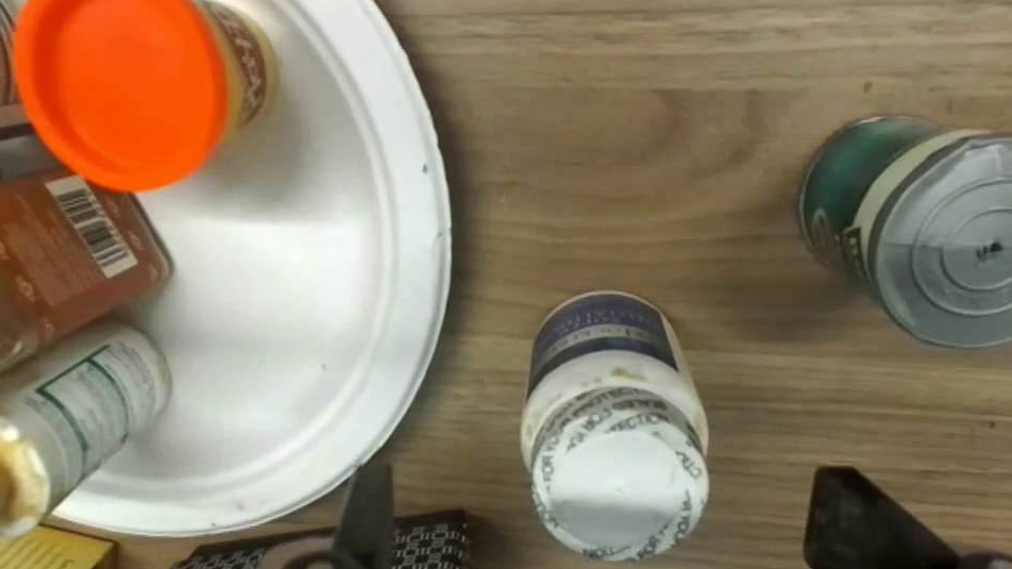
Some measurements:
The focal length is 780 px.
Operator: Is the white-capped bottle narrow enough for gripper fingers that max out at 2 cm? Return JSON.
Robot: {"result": false}
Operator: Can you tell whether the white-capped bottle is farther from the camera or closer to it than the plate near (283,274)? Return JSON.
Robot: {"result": "closer"}
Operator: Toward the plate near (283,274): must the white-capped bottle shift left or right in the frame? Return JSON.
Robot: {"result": "left"}
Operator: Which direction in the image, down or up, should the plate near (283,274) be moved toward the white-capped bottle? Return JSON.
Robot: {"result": "down"}
